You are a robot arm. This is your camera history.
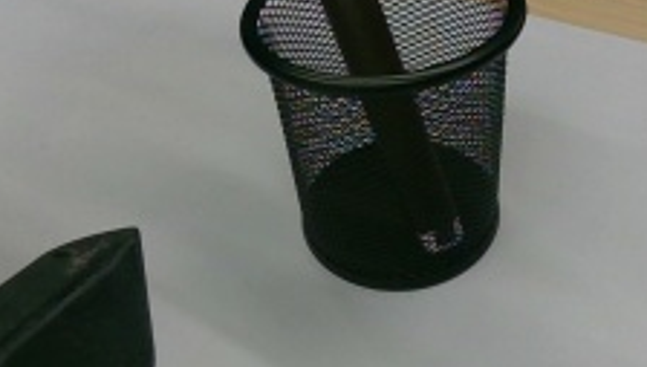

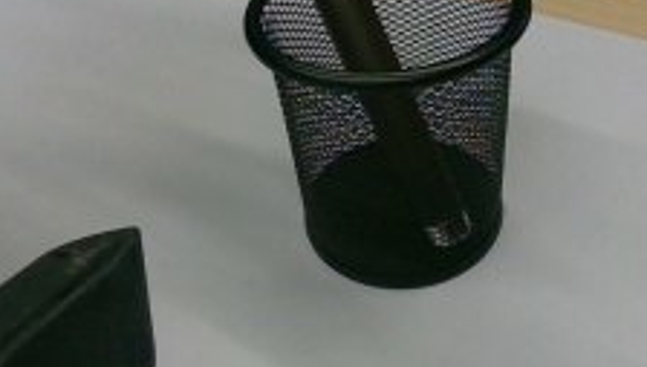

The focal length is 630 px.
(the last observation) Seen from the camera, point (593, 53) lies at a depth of 33 centimetres.
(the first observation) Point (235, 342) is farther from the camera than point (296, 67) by 5 centimetres.
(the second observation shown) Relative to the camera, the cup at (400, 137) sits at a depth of 19 centimetres.
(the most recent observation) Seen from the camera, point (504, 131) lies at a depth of 21 centimetres.
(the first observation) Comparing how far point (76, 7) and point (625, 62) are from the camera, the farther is point (76, 7).
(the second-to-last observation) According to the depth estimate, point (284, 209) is 28 centimetres from the camera.
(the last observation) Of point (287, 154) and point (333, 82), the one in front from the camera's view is point (333, 82).
